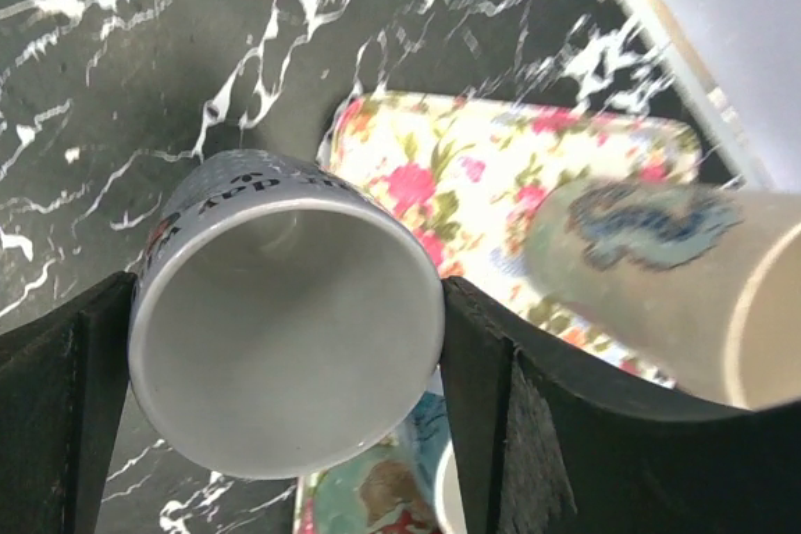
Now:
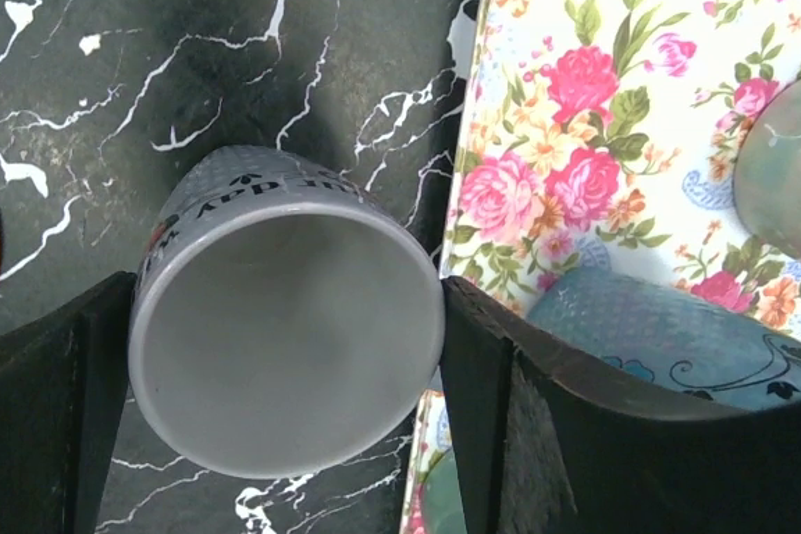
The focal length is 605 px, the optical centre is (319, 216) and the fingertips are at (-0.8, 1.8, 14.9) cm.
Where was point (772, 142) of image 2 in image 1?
[540, 228]
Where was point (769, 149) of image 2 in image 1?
[539, 233]
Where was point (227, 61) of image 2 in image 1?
[165, 169]
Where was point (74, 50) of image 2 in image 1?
[61, 159]
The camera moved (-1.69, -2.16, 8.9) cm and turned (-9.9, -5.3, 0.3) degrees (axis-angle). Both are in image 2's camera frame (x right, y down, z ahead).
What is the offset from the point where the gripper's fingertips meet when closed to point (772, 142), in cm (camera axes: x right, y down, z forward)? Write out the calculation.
Same point in image 1: (540, 228)
Lens distortion: small
Corrected for the turn = (540, 228) rotated by (9.9, 5.3, -0.3) degrees = (609, 120)
Disparity in x = 609 - 772 = -163 px
Pixels from centre = 609 - 319 = 290 px
Depth = (focal length * move right - pixels from centre * move ahead) / disparity = (605 * (-1.69) - 290 * 8.9) / (-163) = (-1022.45 - 2581) / (-163) = -3603.45 / (-163) = 22.1 cm
Right of the camera ≈ 16.8 cm
Down from the camera ≈ -2.7 cm
From the fingertips = (right, down, depth) - fingertips = (16.8, -2.7, 22.1) - (-0.8, 1.8, 14.9) = (17.6, -4.5, 7.2) cm
Between the fingers? no
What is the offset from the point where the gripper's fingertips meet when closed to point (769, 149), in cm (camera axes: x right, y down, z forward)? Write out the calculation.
Same point in image 1: (539, 233)
Lens distortion: small
Corrected for the turn = (539, 233) rotated by (9.9, 5.3, -0.3) degrees = (607, 125)
Disparity in x = 607 - 769 = -162 px
Pixels from centre = 607 - 319 = 288 px
Depth = (focal length * move right - pixels from centre * move ahead) / disparity = (605 * (-1.69) - 288 * 8.9) / (-162) = (-1022.45 - 2563.2) / (-162) = -3585.65 / (-162) = 22.1 cm
Right of the camera ≈ 16.7 cm
Down from the camera ≈ -2.5 cm
From the fingertips = (right, down, depth) - fingertips = (16.7, -2.5, 22.1) - (-0.8, 1.8, 14.9) = (17.5, -4.3, 7.2) cm
Between the fingers? no
